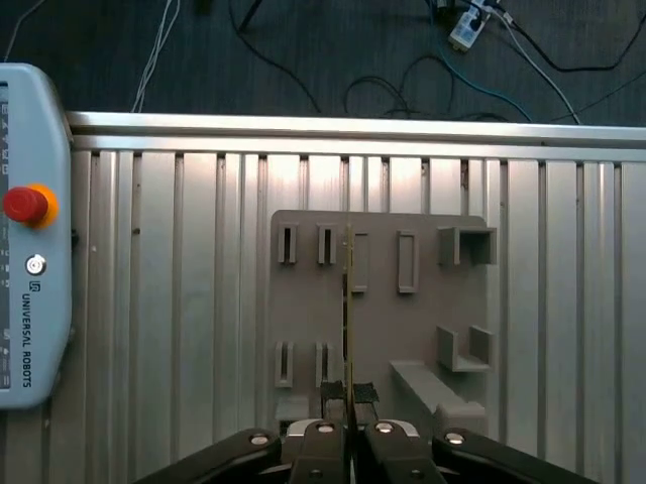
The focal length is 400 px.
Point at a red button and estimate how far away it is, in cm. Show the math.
Pixel: (25, 206)
Endpoints: (22, 222), (27, 187)
Size in pixels = sqrt((27 - 22)^2 + (222 - 187)^2) = 35 px
True size: about 2.8 cm
Depth = focal length * true size / size in pixels = 400 * 2.8 / 35 = 32.0 cm
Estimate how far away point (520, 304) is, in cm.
39.4
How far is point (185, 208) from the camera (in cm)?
38.1
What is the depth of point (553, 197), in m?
0.398
